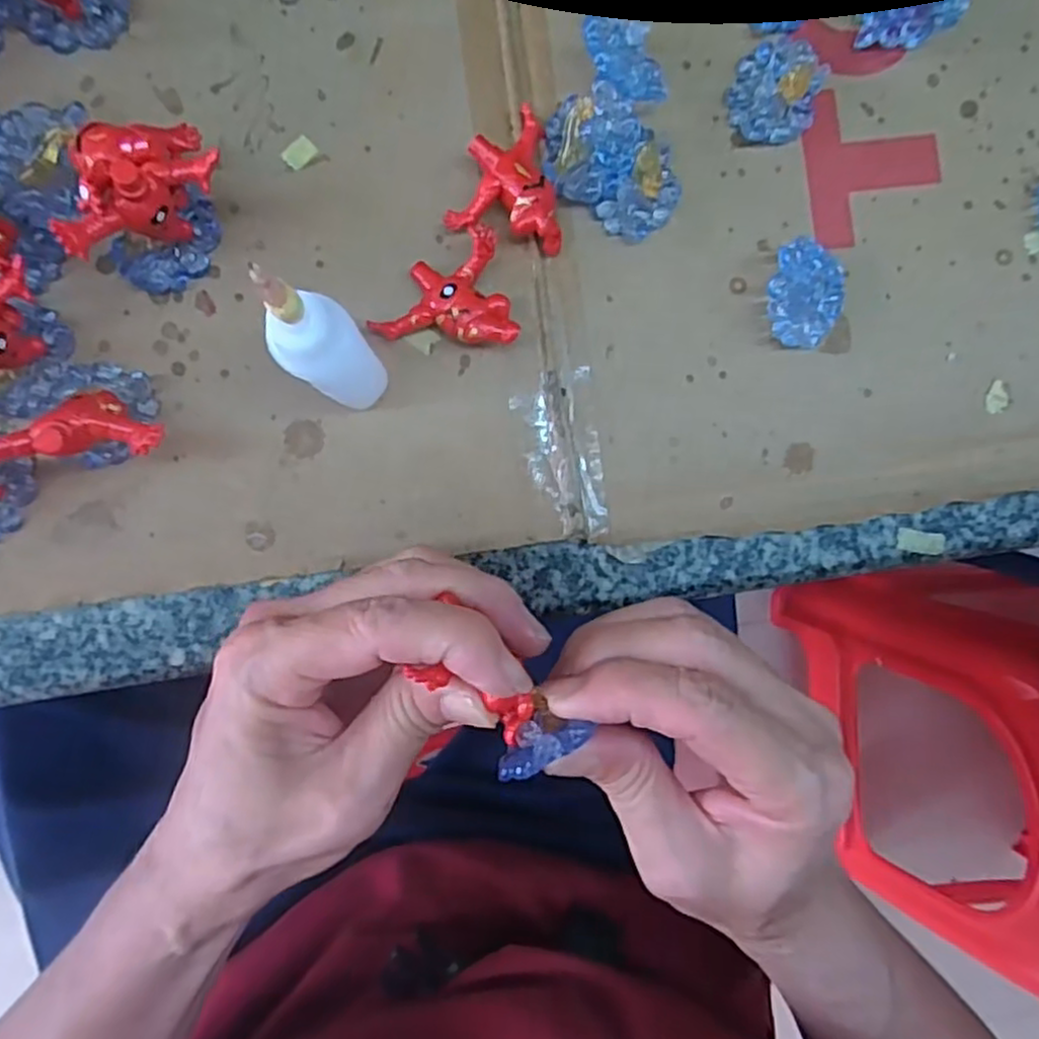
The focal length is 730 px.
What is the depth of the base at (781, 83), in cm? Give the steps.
Opposite edges: (776, 34), (775, 145)
Physical span ≈ 3.9 cm
Span in pixels = √((776 − 775)² + (145 − 34)²) = 111 px
Depth = focal length × physical span / span in pixels = 730 × 3.9 / 111 = 25.6 cm
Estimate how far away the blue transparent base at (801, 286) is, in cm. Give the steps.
Opposite edges: (804, 237), (804, 349)
Physical span ≈ 3.9 cm
Span in pixels = 349 − 237 = 112 px
Depth = focal length × physical span / span in pixels = 730 × 3.9 / 112 = 25.4 cm
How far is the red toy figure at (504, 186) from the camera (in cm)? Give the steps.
Opposite edges: (524, 103), (524, 239)
Physical span ≈ 4.6 cm
Span in pixels = 239 − 103 = 136 px
Depth = focal length × physical span / span in pixels = 730 × 4.6 / 136 = 24.7 cm
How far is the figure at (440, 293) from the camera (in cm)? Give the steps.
Opposite edges: (366, 326), (520, 326)
Physical span ≈ 5.2 cm
Span in pixels = 520 − 366 = 154 px
Depth = focal length × physical span / span in pixels = 730 × 5.2 / 154 = 24.6 cm
